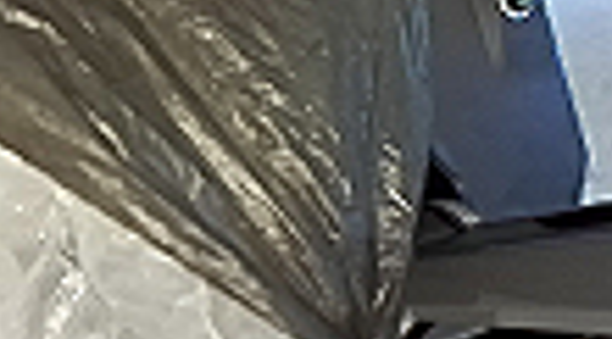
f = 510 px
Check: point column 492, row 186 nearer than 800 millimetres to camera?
Yes
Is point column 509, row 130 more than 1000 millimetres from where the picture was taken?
No
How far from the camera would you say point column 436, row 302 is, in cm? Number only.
25.0
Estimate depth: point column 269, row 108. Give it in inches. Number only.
5.7
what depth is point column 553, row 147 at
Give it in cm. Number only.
58.0
